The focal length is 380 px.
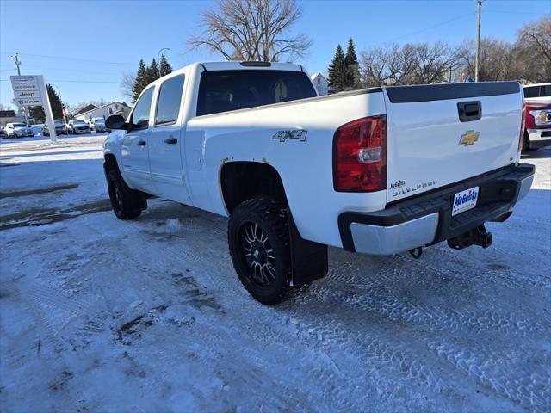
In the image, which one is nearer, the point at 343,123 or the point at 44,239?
the point at 343,123

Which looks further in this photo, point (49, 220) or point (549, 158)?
point (549, 158)

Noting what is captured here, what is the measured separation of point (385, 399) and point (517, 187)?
6.16 feet

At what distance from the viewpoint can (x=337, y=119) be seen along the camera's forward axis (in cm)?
211

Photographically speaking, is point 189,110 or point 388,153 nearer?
point 388,153

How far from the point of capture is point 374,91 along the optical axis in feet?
6.66

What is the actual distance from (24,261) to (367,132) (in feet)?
13.1

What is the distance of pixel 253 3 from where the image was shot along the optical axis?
3962 cm

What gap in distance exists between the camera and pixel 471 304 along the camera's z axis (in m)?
2.82

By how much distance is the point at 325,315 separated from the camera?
2797mm

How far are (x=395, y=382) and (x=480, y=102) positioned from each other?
1.88 m

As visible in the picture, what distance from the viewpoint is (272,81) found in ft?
14.0

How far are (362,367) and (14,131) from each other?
165ft

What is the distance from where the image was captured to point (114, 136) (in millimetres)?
5566

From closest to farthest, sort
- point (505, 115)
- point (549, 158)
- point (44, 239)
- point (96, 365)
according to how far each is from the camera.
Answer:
point (96, 365) < point (505, 115) < point (44, 239) < point (549, 158)

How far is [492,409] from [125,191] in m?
5.09

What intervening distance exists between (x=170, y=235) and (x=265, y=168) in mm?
2417

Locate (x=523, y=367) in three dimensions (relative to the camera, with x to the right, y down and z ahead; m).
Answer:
(1.40, 0.91, 2.15)

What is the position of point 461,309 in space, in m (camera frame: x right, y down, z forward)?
(1.35, 0.75, 2.76)

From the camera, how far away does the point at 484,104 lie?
259 centimetres

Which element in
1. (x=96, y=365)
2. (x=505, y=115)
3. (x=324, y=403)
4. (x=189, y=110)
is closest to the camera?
(x=324, y=403)

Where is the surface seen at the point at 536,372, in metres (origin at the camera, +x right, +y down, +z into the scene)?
(1.45, 0.92, 2.11)

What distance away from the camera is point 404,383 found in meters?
2.09
